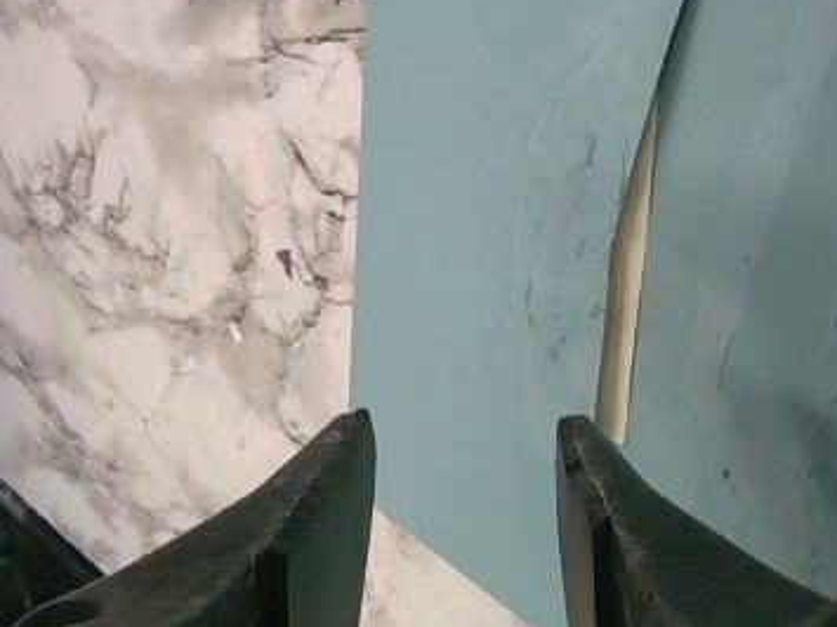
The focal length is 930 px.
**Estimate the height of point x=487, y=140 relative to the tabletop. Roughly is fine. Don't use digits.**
zero millimetres

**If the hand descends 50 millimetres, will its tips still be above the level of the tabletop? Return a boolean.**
true

